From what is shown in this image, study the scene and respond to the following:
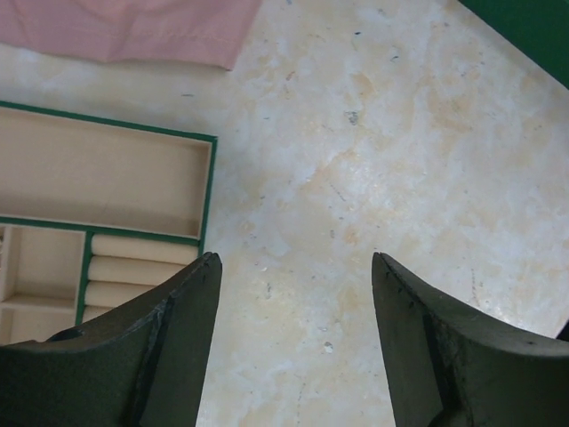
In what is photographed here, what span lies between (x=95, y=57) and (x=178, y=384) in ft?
0.722

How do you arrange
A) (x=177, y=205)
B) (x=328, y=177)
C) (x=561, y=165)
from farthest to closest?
(x=561, y=165) > (x=328, y=177) > (x=177, y=205)

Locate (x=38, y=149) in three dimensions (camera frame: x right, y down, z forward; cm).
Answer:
(-15.3, -4.0, 24.1)

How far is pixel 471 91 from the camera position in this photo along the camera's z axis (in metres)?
0.303

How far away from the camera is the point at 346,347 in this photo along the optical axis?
0.290 meters

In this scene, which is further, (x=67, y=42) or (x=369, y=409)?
(x=369, y=409)

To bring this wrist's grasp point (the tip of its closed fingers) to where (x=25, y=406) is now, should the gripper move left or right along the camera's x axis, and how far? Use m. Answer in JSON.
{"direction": "left", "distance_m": 0.038}

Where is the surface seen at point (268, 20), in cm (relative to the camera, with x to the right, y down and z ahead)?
(-1.1, -13.6, 26.9)

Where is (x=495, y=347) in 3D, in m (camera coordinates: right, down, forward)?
(0.034, 0.022, 0.060)

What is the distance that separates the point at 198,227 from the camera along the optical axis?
0.855 ft

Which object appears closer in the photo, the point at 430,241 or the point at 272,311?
the point at 272,311

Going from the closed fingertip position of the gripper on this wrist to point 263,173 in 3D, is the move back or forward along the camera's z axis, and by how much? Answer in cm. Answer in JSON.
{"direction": "forward", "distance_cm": 12.3}

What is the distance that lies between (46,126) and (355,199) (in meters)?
0.211

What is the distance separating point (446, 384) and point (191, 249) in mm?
192

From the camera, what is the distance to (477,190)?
308 mm

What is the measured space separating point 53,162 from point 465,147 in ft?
0.976

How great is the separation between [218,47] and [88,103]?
9.1 centimetres

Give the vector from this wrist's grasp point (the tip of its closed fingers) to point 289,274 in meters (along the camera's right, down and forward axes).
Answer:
(-0.001, 0.025, 0.129)

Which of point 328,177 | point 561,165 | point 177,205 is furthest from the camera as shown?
point 561,165

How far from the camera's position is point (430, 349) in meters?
0.084

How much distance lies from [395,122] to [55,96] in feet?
0.766

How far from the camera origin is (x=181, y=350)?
0.333 feet

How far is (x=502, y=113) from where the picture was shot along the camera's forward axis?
0.310 metres

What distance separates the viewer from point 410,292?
0.333ft

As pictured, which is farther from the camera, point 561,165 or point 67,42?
point 561,165

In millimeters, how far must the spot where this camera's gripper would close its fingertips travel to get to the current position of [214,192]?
132

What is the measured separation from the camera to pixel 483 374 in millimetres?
60
